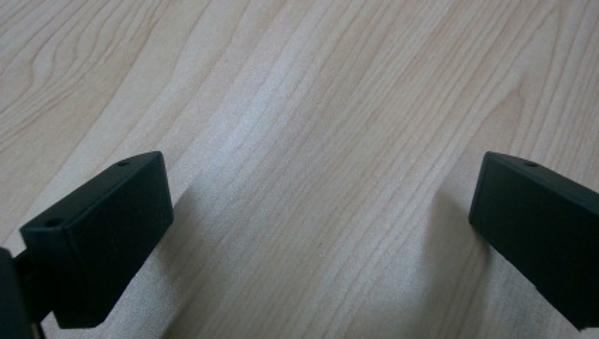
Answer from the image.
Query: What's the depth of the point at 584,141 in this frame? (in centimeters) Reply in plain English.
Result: The depth is 10.6 centimetres.
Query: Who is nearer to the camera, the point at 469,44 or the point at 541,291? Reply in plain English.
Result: The point at 541,291 is closer.
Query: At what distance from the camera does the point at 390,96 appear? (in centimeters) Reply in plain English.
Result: 11.2 centimetres.
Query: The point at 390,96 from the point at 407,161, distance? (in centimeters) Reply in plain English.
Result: The distance is about 2.6 centimetres.
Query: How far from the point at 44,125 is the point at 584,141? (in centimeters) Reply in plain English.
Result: Looks like 18.9 centimetres.
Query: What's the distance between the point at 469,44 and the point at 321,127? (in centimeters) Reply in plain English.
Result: The distance is about 7.3 centimetres.
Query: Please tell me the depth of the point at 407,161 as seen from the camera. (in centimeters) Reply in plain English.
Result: Estimated at 10.2 centimetres.
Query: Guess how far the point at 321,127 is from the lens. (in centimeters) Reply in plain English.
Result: Its depth is about 10.7 centimetres.
